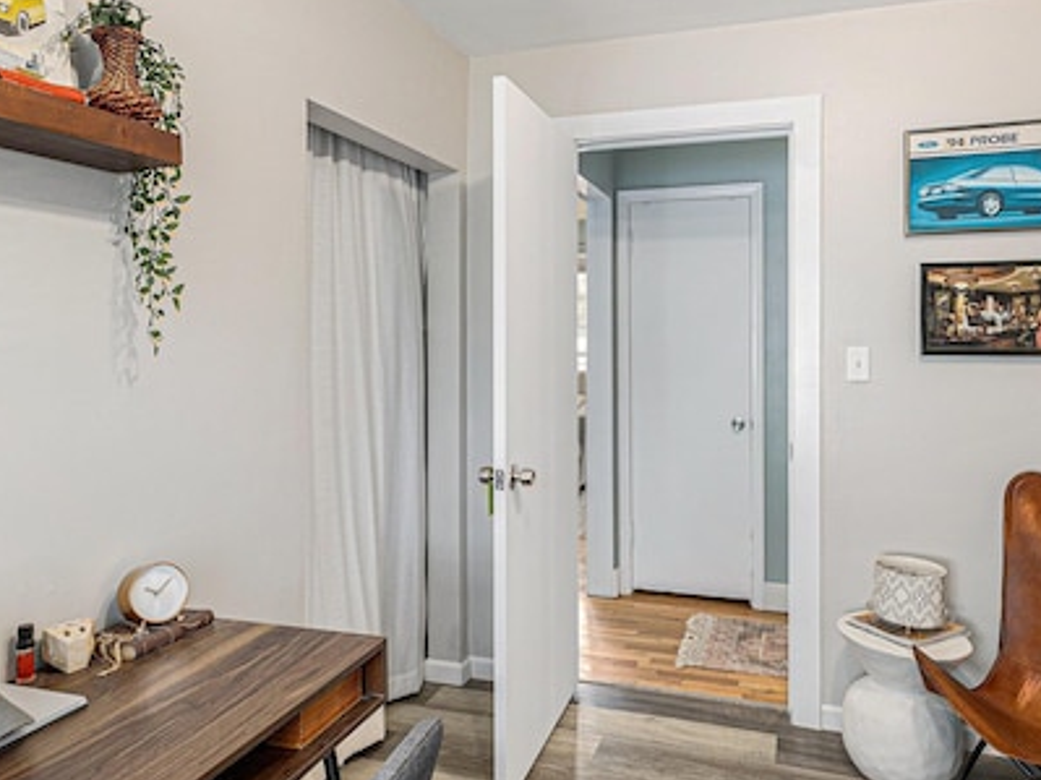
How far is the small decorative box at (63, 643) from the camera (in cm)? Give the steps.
Edge pixels: (39, 646), (94, 646)
Actual size ≈ 9.1 cm
Apparent size = 94 − 39 = 55 px
Focal length ≈ 820 px
Depth = focal length × actual size ÷ apparent size = 820 × 9.1 ÷ 55 = 135.7 cm
